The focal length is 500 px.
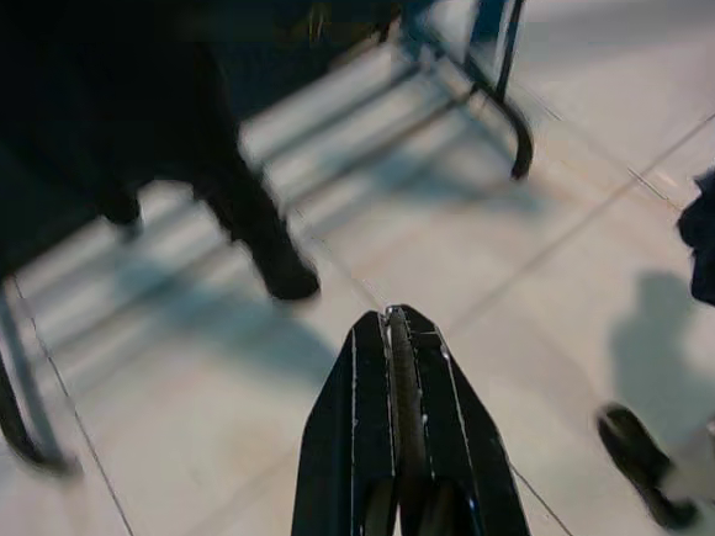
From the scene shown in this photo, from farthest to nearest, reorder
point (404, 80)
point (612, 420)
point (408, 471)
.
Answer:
1. point (404, 80)
2. point (612, 420)
3. point (408, 471)

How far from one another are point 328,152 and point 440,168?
20.5cm

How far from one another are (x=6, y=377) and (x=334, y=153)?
65.4 centimetres

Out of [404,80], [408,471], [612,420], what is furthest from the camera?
[404,80]

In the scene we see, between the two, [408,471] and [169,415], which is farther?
[169,415]

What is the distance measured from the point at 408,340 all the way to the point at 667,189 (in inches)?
37.68

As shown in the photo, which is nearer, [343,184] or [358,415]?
[358,415]

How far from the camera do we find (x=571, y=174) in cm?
89.0

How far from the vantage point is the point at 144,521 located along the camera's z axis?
0.737 meters

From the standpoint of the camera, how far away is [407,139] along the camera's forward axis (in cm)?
93.1

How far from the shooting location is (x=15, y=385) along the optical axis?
80.4cm

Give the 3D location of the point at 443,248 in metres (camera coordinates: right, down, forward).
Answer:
(0.141, -0.032, 0.835)

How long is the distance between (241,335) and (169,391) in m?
0.139

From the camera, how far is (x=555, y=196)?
34.32 inches

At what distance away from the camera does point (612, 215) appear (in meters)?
0.854

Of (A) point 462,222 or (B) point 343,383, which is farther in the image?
(A) point 462,222

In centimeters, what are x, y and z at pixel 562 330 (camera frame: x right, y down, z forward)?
(31.4, 9.6, 77.8)

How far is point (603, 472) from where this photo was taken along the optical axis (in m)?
0.693

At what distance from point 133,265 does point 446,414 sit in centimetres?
88.4

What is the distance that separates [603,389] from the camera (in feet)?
2.434

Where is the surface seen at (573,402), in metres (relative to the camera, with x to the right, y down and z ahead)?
(0.313, 0.194, 0.736)

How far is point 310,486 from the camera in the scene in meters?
0.070

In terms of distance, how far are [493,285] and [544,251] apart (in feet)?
0.345
